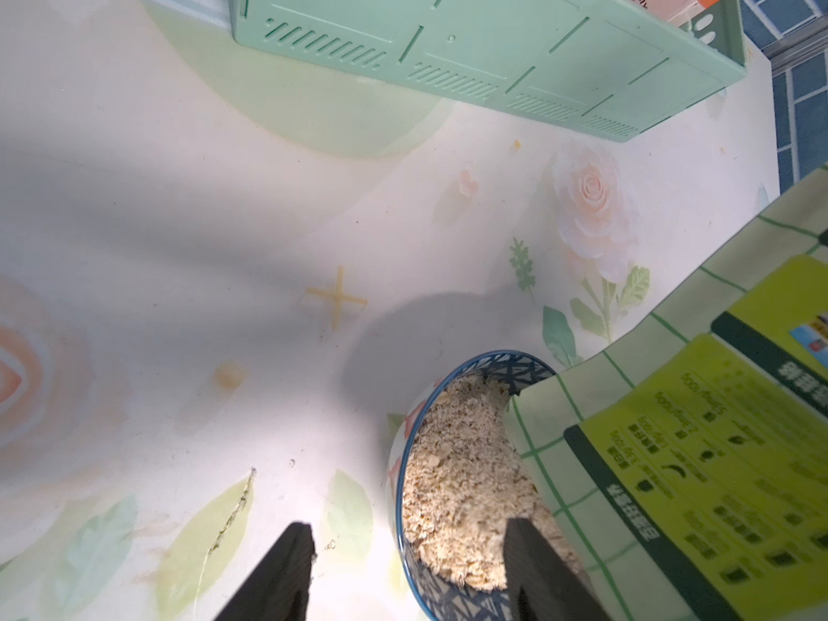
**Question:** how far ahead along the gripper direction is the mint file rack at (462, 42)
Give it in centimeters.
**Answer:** 16.8

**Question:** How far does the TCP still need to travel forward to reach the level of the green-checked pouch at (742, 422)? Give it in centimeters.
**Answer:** 3.9

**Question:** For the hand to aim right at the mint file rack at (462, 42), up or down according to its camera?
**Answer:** up

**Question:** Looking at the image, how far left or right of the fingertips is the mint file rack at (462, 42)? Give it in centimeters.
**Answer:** 2.8 to the right

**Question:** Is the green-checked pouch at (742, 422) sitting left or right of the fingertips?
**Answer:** right

